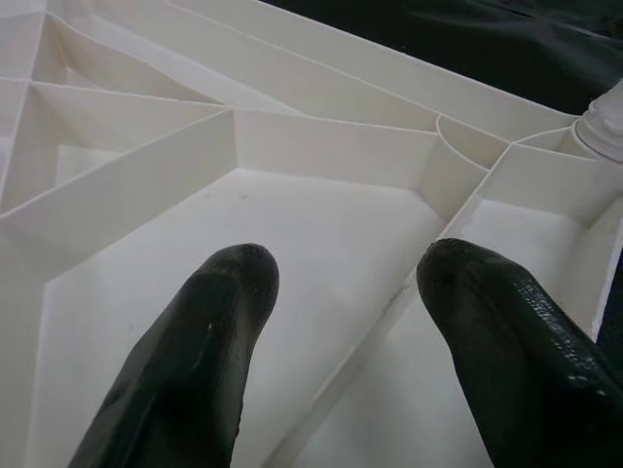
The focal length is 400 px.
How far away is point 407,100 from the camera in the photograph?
220mm

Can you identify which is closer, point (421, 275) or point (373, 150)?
point (421, 275)

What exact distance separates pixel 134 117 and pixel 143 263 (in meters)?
0.076

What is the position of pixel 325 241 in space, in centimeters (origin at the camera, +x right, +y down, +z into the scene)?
(0.5, 0.5, 17.5)

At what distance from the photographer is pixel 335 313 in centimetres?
13.9

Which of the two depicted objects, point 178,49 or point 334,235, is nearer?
point 334,235

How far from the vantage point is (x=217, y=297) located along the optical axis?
6.9 centimetres

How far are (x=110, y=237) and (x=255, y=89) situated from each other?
0.155m

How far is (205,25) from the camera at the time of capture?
0.921 ft

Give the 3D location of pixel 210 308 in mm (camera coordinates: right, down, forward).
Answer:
(-18, 13, 66)

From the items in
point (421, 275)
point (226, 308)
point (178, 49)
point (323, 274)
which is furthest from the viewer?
point (178, 49)

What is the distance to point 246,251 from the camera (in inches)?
3.60

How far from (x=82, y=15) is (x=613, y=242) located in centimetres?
40.3

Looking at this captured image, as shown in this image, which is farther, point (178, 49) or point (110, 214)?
point (178, 49)

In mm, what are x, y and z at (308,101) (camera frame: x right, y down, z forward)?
(-4, -83, 252)

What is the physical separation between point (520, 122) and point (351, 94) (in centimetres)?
9.8

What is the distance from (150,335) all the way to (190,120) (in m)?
0.150

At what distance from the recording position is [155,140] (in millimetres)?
166

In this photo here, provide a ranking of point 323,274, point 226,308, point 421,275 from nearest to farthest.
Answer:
point 226,308 < point 421,275 < point 323,274

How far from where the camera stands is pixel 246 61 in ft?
0.884

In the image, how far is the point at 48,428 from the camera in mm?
112

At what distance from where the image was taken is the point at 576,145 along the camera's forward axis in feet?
0.599

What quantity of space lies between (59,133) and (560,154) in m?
0.239
